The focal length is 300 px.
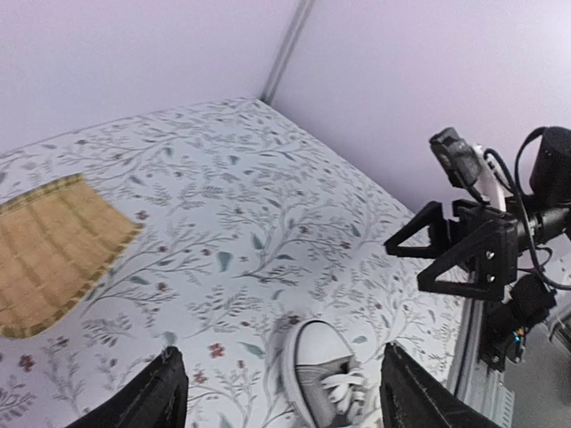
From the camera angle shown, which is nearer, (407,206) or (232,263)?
(232,263)

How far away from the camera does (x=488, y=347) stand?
0.42m

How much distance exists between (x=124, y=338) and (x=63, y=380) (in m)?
0.08

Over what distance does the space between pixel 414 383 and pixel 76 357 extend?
29.0cm

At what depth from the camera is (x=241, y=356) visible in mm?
292

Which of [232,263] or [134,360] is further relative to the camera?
[232,263]

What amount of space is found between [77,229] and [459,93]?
717 millimetres

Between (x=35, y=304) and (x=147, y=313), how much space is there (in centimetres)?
12.1

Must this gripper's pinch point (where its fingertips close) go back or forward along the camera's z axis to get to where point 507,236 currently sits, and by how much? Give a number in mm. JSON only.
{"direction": "forward", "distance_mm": 100}

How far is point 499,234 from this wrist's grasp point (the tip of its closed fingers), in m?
0.19

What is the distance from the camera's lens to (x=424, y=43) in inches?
21.42

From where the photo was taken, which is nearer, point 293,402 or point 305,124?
point 293,402

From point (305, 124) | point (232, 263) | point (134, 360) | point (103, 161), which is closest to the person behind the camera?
point (134, 360)

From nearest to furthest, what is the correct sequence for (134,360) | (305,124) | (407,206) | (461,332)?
(134,360)
(461,332)
(407,206)
(305,124)

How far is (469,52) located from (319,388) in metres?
0.66

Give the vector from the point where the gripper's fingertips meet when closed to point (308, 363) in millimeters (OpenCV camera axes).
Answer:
(24, 98, 178)

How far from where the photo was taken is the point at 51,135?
397mm

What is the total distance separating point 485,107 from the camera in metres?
0.52

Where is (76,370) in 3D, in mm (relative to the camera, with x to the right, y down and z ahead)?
(-192, 149, 210)

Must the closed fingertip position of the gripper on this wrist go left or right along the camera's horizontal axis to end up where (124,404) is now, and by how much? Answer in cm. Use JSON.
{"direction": "left", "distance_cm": 4.0}

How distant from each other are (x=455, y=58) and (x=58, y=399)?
81.9cm

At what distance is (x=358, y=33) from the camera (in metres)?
0.62

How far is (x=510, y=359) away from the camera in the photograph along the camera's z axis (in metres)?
0.42

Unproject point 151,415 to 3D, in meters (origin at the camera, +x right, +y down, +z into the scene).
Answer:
(-0.037, 0.058, 0.067)

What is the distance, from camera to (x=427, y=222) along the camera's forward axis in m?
0.30

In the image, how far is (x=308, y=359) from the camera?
0.900 feet

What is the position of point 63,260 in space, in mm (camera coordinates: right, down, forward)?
(-240, 56, 271)
